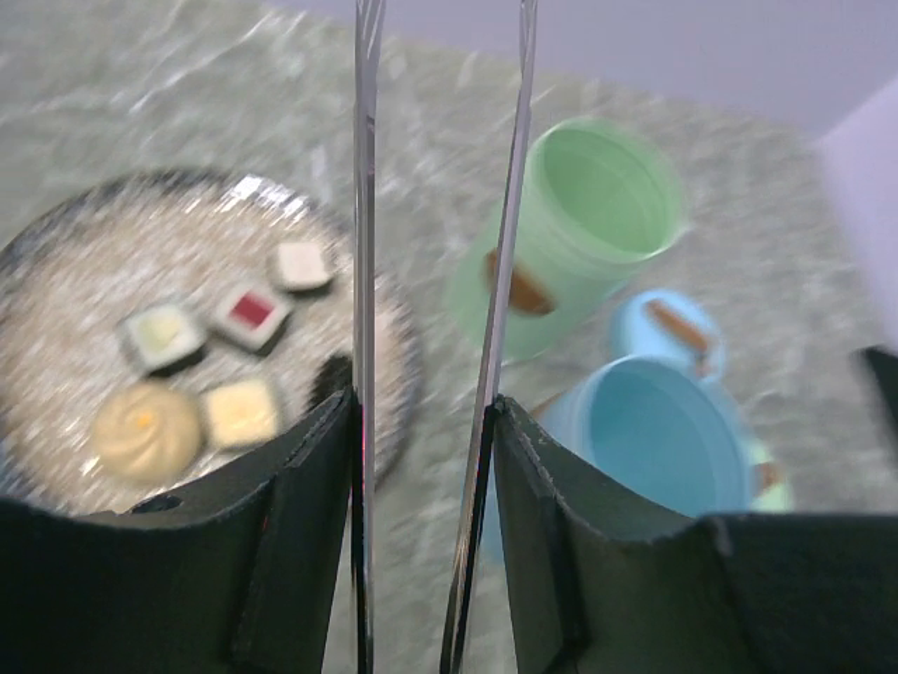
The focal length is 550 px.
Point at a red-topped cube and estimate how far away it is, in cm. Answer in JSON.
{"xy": [251, 312], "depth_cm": 35.8}
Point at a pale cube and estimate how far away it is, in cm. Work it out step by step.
Position in the image: (242, 413)
Opposite edges: (206, 422), (275, 405)
Span in the image = √((275 - 206)² + (422 - 405)²) = 71 px
Real span ≈ 4.1 cm
Depth = focal length × real span / span in the image = 550 × 4.1 / 71 = 31.8 cm
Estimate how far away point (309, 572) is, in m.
0.10
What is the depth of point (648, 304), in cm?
48.7
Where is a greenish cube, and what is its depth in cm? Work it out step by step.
Position in the image: (162, 334)
Opposite edges: (148, 308), (179, 370)
Span in the image = √((179 - 148)² + (370 - 308)²) = 69 px
Real span ≈ 4.2 cm
Depth = focal length × real span / span in the image = 550 × 4.2 / 69 = 33.5 cm
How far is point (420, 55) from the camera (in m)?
0.56
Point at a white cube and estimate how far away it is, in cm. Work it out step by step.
Position in the image: (302, 264)
Opposite edges: (277, 268), (327, 263)
Span in the image = √((327 - 277)² + (268 - 263)²) = 50 px
Real span ≈ 3.5 cm
Depth = focal length × real span / span in the image = 550 × 3.5 / 50 = 38.5 cm
